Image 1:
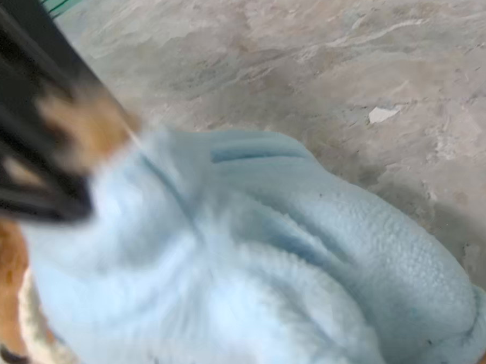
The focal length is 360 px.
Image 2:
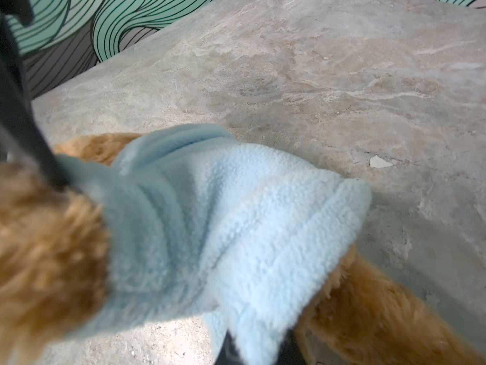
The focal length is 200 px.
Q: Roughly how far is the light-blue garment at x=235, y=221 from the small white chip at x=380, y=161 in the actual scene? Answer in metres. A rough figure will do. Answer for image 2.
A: ~0.20 m
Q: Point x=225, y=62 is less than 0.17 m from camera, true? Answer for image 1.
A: nope
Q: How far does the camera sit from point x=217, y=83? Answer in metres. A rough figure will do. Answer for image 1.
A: ~0.36 m
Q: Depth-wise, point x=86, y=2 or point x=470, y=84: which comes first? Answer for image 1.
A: point x=470, y=84
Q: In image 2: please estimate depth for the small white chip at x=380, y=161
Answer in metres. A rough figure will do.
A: ~0.20 m
